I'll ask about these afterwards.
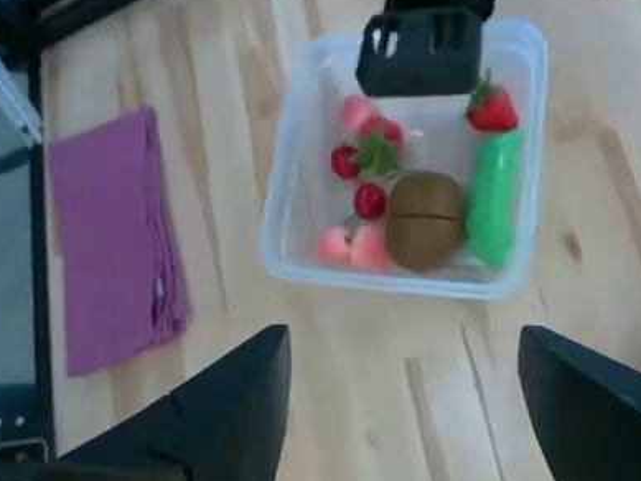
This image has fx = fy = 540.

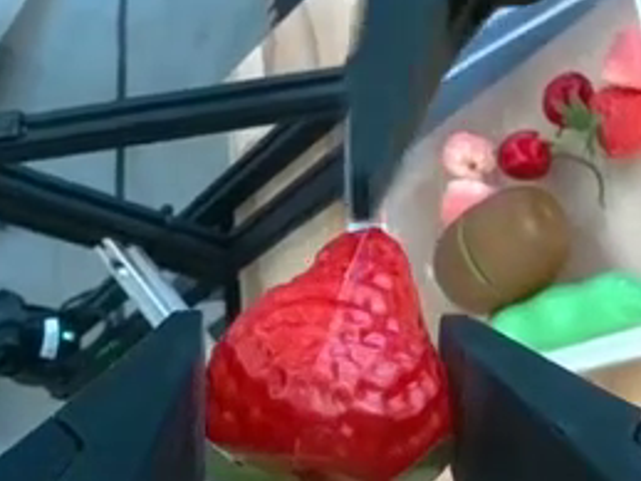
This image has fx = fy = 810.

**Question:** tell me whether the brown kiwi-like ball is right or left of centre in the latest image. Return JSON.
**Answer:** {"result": "right"}

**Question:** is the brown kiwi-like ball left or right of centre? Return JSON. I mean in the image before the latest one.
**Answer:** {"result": "right"}

